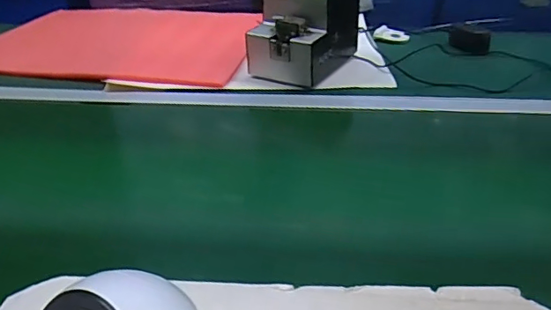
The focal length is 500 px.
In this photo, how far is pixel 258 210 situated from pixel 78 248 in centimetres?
52.4

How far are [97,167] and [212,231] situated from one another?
0.381 metres

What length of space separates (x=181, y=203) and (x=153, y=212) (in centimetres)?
8.1

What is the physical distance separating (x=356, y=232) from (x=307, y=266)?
0.191 metres

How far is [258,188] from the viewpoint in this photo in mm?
1529

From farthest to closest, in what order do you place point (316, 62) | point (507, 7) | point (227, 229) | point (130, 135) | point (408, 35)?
point (227, 229) > point (130, 135) > point (507, 7) > point (408, 35) > point (316, 62)

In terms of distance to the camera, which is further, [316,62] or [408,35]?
[408,35]

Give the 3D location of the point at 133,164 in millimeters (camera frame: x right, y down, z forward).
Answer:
(-393, 26, 1406)

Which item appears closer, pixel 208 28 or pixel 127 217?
pixel 208 28

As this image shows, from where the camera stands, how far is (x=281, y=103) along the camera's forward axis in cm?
83.3

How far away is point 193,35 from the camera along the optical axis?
114.6cm

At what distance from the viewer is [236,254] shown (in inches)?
61.41

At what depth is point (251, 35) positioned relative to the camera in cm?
83.0

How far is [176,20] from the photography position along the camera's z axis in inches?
47.07

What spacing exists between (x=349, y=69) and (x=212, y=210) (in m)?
0.769

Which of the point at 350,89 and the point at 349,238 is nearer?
the point at 350,89

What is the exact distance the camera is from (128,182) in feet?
4.650

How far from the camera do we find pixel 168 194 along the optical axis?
57.67 inches

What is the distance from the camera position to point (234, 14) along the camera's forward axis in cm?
121.2

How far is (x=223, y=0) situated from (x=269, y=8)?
1.270 feet

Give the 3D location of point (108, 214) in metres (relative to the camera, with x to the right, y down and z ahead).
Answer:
(-0.467, 0.167, 1.425)

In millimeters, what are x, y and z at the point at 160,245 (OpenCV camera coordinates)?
(-338, 264, 1485)

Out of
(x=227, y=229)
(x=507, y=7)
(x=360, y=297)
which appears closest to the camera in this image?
(x=360, y=297)
